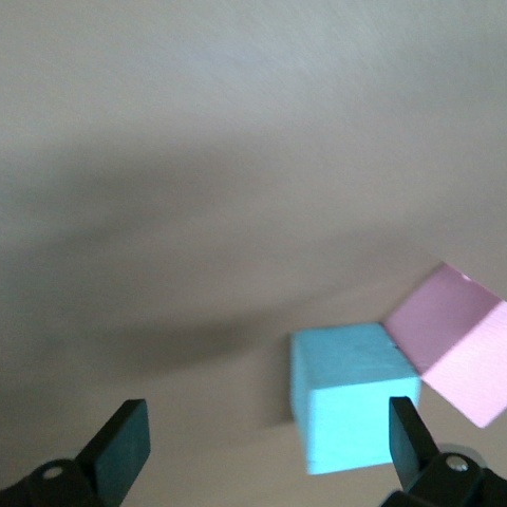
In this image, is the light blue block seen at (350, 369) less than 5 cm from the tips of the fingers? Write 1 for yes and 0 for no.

0

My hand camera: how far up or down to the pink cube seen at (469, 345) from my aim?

0.7 cm up

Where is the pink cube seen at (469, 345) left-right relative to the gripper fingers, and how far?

10.1 cm right

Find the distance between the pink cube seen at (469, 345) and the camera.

21.3 cm

